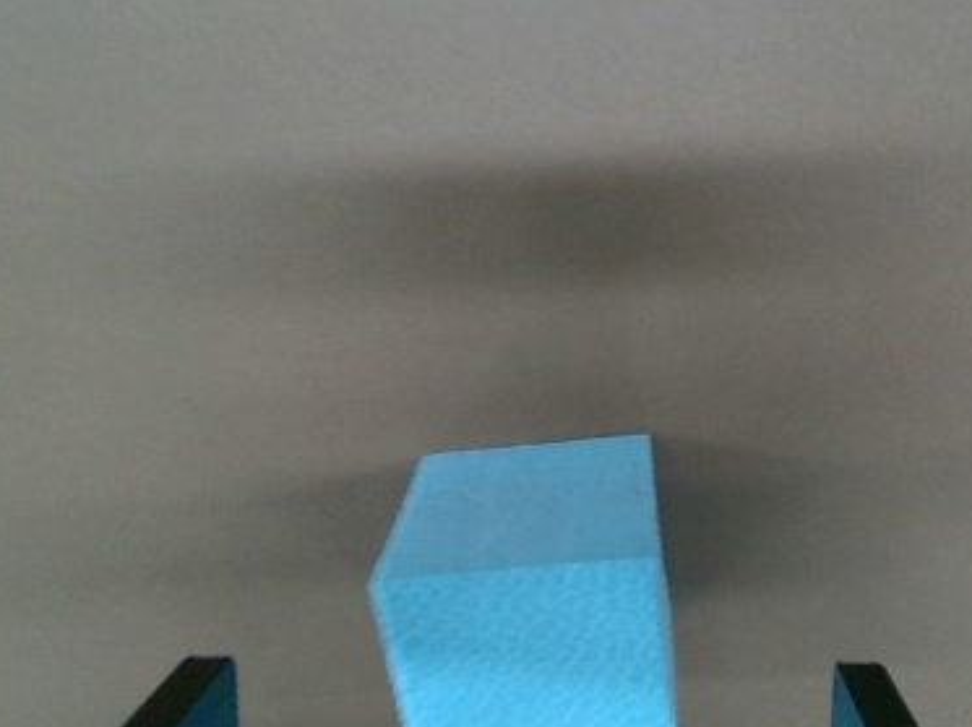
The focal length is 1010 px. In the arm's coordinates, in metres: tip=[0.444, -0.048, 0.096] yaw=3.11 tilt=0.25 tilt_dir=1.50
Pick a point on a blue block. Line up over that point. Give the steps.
Blue block: at (532, 655)
Spot straight below the gripper: (550, 557)
Gap right in the image ≈ -0.003 m
Gap up in the image ≈ -0.018 m
Image right, in the arm's axes = (cos(yaw), sin(yaw)) = (cos(3.11), sin(3.11)) = (-1.000, 0.032)
Image up, in the arm's axes = (-sin(yaw), cos(yaw)) = (-0.032, -1.000)
Move = gap right · image right + gap up · image up = -0.003 · (-1.000, 0.032) + (-0.018) · (-0.032, -1.000) = (0.004, 0.018) m
Target = tip + move = (0.444, -0.048) + (0.004, 0.018) = (0.448, -0.030) m
Length of the move = √(0.004² + 0.018²) = 0.018 m
Lined up already (within 0.02 m)? 0.018 < 0.02, so yes
